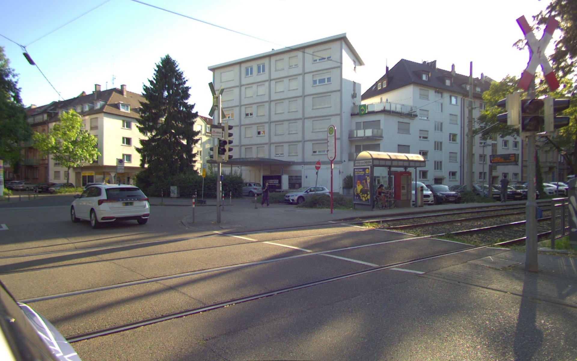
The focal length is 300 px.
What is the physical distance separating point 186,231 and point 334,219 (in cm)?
556

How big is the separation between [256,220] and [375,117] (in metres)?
30.9

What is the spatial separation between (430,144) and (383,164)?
31.7 metres

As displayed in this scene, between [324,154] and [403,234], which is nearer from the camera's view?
[403,234]

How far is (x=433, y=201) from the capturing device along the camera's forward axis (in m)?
19.0

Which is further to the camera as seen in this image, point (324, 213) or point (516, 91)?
point (324, 213)

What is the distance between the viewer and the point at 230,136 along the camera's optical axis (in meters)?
11.0

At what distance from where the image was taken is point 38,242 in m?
7.68

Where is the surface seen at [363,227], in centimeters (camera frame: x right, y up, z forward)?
(277, -163, 1050)

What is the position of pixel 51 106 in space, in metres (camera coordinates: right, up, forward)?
(-51.43, 15.60, 66.22)

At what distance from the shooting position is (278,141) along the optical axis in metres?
41.5

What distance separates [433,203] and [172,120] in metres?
25.2

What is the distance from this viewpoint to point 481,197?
22.7 m

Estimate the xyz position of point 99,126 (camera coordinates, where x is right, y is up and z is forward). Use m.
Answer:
(-29.64, 8.20, 48.06)

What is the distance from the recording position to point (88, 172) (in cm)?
4930

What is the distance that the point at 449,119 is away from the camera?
1747 inches

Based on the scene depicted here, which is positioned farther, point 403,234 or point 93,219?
point 93,219

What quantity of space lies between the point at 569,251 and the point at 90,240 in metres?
11.3

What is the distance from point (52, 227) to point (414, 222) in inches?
553

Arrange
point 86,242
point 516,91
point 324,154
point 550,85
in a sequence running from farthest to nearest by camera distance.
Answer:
point 324,154, point 86,242, point 516,91, point 550,85

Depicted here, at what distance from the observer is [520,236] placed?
959 cm

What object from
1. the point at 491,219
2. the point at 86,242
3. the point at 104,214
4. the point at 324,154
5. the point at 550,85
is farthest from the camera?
the point at 324,154

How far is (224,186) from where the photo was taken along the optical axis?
28.9 metres
